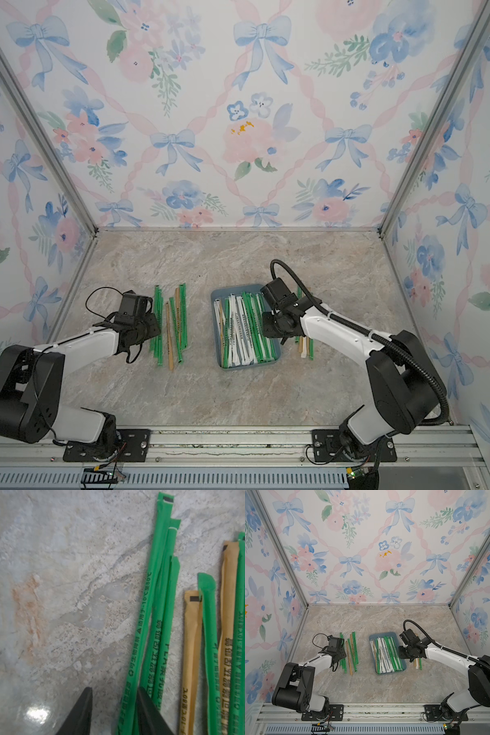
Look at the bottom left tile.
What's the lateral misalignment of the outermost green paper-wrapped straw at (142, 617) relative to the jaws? The off-center distance of the outermost green paper-wrapped straw at (142, 617) from the gripper centerline is 2.0 cm to the right.
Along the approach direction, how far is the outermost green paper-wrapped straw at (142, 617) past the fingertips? The axial distance from the jaws to the outermost green paper-wrapped straw at (142, 617) is 2.8 cm.
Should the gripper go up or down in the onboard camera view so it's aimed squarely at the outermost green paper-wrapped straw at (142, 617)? For pointing at the outermost green paper-wrapped straw at (142, 617), the required shift in the wrist image is up.
